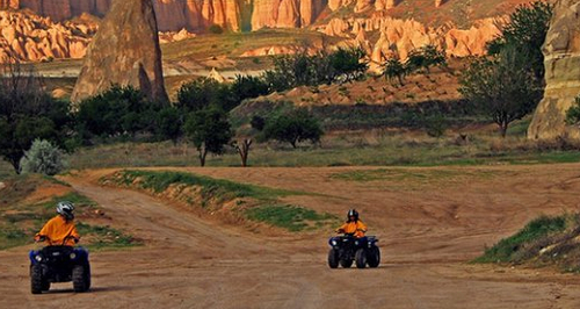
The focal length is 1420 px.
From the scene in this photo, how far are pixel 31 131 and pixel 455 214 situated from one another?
27.0 meters

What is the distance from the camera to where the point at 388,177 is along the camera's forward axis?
51.2 meters

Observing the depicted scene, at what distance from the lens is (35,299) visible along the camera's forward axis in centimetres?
2221

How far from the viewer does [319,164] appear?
61.9 meters

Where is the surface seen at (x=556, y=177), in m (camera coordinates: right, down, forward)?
(9.20, 0.78, 49.44)

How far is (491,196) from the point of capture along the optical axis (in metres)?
45.2

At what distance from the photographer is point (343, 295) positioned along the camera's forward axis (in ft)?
71.2

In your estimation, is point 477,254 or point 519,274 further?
point 477,254

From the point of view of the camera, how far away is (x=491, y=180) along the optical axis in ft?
162

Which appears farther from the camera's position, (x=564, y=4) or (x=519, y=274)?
(x=564, y=4)

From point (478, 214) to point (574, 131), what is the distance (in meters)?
29.9

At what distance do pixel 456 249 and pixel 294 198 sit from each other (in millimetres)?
12195

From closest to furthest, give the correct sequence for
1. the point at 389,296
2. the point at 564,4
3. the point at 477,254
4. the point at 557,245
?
the point at 389,296, the point at 557,245, the point at 477,254, the point at 564,4

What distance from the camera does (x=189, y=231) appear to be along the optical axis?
3967 cm

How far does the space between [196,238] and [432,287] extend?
1568cm

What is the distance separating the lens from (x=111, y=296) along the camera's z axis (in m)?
22.3

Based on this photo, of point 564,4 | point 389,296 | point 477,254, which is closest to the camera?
point 389,296

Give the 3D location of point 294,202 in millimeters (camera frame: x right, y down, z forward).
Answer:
(123, 1463, 43292)

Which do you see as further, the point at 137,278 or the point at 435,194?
the point at 435,194

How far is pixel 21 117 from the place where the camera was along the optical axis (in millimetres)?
66319

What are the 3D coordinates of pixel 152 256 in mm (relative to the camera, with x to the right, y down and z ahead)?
(-3266, 2412, 33782)

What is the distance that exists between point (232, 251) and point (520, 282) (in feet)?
41.8

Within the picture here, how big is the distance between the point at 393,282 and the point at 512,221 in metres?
16.2
